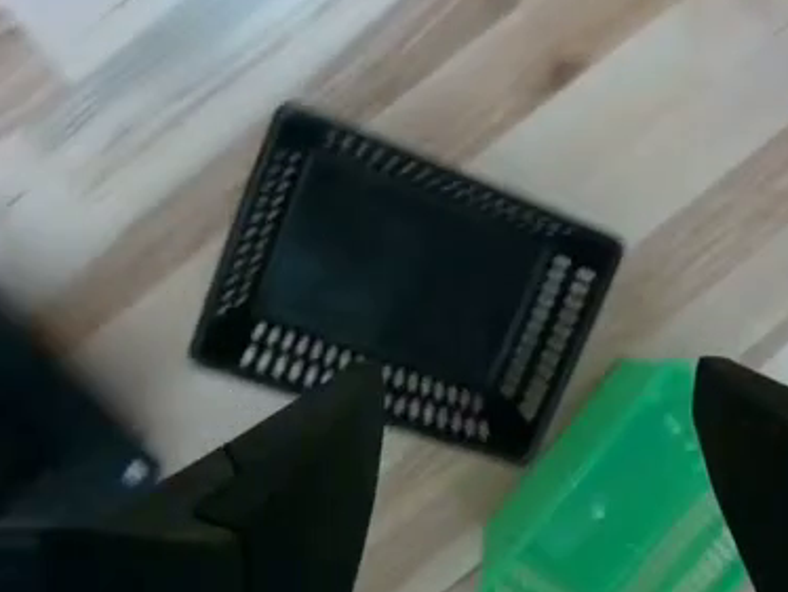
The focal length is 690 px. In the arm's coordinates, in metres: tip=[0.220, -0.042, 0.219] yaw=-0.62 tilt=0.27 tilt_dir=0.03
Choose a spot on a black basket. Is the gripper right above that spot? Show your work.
Black basket: at (392, 266)
Spot straight below the gripper: (395, 226)
Error right in the image ≈ -0.002 m
Error up in the image ≈ -0.019 m
Image right, in the arm's axes = (cos(yaw), sin(yaw)) = (cos(-0.62), sin(-0.62)) = (0.814, -0.581)
Image up, in the arm's axes = (-sin(yaw), cos(yaw)) = (0.581, 0.814)
Move = error right · image right + error up · image up = -0.002 · (0.814, -0.581) + (-0.019) · (0.581, 0.814) = (-0.013, -0.014) m
Target = tip + move = (0.220, -0.042) + (-0.013, -0.014) = (0.207, -0.056) m
Length of the move = √((-0.013)² + (-0.014)²) = 0.019 m
Lined up (within 0.02 m)? 0.019 < 0.02, so yes
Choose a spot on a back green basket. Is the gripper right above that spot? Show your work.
Back green basket: at (612, 563)
Spot straight below the gripper: (395, 226)
Error right in the image ≈ 0.119 m
Error up in the image ≈ -0.200 m
Image right, in the arm's axes = (cos(yaw), sin(yaw)) = (cos(-0.62), sin(-0.62)) = (0.814, -0.581)
Image up, in the arm's axes = (-sin(yaw), cos(yaw)) = (0.581, 0.814)
Move = error right · image right + error up · image up = 0.119 · (0.814, -0.581) + (-0.200) · (0.581, 0.814) = (-0.019, -0.232) m
Target = tip + move = (0.220, -0.042) + (-0.019, -0.232) = (0.201, -0.274) m
Length of the move = √((-0.019)² + (-0.232)²) = 0.233 m
Lined up (within 0.02 m)? 0.233 ≥ 0.02, so no
